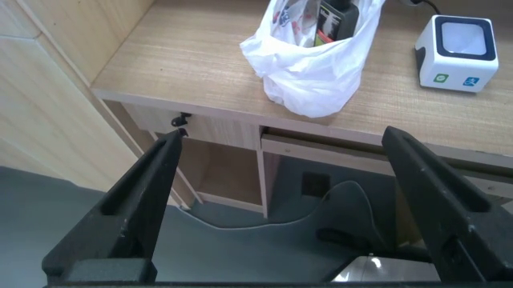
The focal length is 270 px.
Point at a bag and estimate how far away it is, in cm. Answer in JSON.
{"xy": [313, 72], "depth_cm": 33.3}
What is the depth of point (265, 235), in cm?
99.3
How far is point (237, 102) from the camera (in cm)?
44.0
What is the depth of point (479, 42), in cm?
40.8
